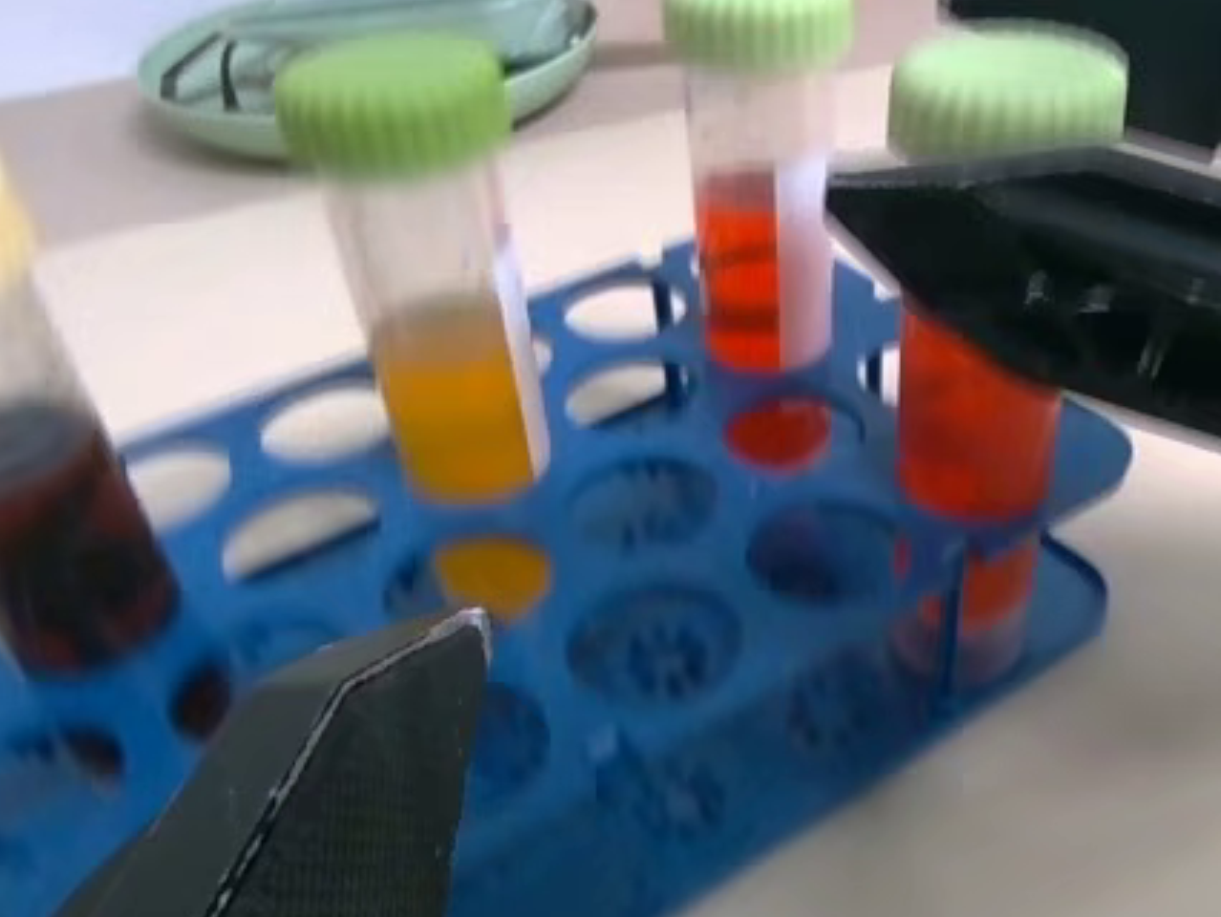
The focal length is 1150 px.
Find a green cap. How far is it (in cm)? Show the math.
Pixel: (394, 101)
Edges: (276, 114), (505, 98)
Size in the image = √((505 - 276)² + (114 - 98)²) = 230 px
Real size ≈ 3.3 cm
Depth = focal length × real size / size in the image = 1150 × 3.3 / 230 = 16.5 cm
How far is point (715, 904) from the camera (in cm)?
19.3
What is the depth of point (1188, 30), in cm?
17.5
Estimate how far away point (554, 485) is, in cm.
21.0
